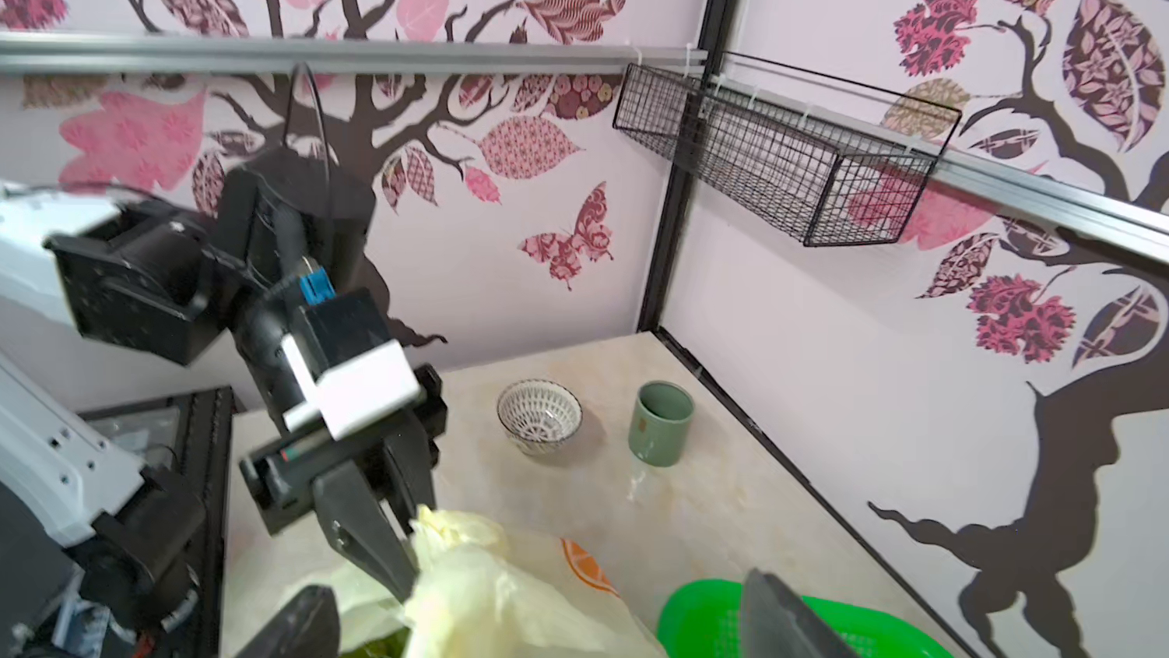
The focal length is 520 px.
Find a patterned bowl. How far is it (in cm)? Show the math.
Location: (541, 415)
Edge pixels: (516, 382), (562, 444)
Apparent size = √((562 − 516)² + (444 − 382)²) = 77 px
Real size ≈ 10.2 cm
Distance from the camera = focal length × real size / apparent size = 520 × 10.2 / 77 = 68.9 cm
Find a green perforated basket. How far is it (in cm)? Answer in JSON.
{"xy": [904, 655], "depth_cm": 46.0}
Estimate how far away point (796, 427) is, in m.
0.766
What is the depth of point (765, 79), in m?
0.720
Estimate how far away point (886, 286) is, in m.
0.628
